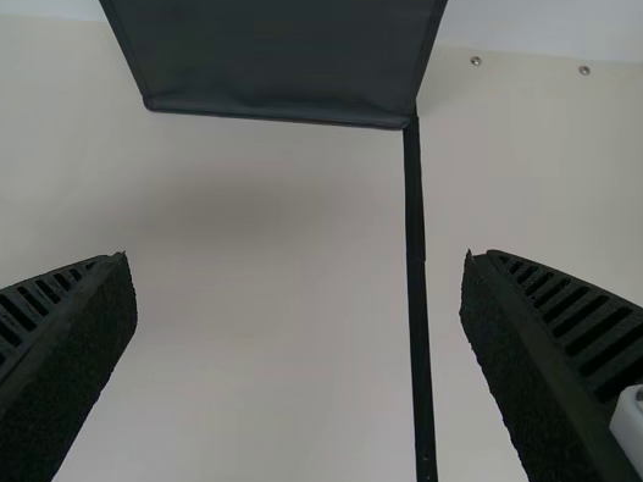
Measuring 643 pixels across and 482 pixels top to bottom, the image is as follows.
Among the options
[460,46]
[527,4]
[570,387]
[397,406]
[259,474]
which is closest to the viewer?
[570,387]

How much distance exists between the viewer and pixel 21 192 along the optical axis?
48.3 cm

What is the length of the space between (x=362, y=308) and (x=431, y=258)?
8.7 centimetres

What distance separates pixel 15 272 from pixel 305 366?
28.4 centimetres

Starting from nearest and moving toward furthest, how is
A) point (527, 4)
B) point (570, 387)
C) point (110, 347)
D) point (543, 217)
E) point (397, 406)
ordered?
point (570, 387), point (110, 347), point (397, 406), point (543, 217), point (527, 4)

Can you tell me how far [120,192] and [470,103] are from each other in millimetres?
402

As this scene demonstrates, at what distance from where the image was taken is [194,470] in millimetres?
386

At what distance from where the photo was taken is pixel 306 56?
17.80 inches

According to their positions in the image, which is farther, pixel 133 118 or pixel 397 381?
pixel 133 118

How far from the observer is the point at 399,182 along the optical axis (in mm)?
507

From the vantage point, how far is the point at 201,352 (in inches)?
16.74

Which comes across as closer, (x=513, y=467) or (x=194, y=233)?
(x=513, y=467)

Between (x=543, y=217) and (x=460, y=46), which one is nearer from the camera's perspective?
(x=543, y=217)

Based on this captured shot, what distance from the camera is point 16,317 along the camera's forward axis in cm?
8.9

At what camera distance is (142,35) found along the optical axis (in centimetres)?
44.0

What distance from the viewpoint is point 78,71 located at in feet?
1.81

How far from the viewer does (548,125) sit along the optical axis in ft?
1.80

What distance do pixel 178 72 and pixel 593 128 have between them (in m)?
0.47

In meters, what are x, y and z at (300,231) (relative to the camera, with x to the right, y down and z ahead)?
(-0.020, -0.010, 0.478)

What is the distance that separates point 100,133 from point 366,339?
0.35 m

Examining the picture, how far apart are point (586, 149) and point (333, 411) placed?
1.334 ft

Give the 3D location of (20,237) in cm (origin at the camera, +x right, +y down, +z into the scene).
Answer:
(-28.9, -0.3, 46.3)

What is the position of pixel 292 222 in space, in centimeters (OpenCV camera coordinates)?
(-2.9, -1.8, 48.2)
